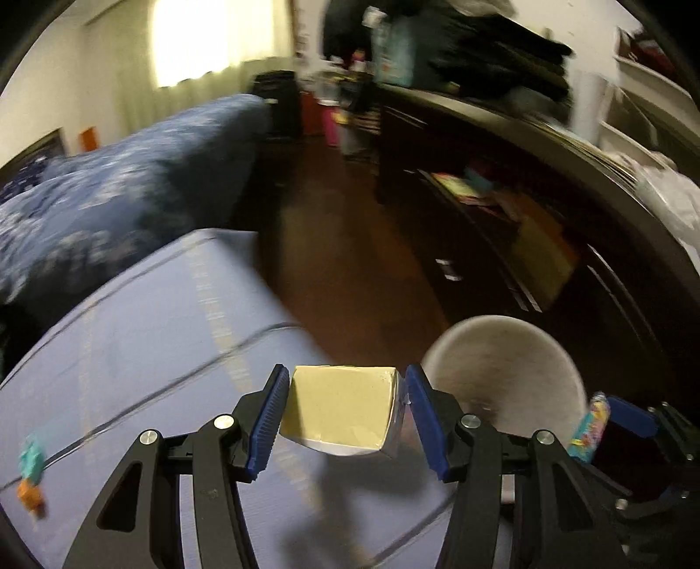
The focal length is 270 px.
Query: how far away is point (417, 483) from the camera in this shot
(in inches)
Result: 4.7 in
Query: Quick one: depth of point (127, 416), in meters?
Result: 0.137 m
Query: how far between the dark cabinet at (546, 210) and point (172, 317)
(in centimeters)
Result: 59.8 cm
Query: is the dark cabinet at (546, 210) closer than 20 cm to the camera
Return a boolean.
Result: False
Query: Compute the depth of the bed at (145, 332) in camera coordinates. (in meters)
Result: 0.190 m
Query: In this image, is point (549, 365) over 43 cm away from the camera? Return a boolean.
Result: False
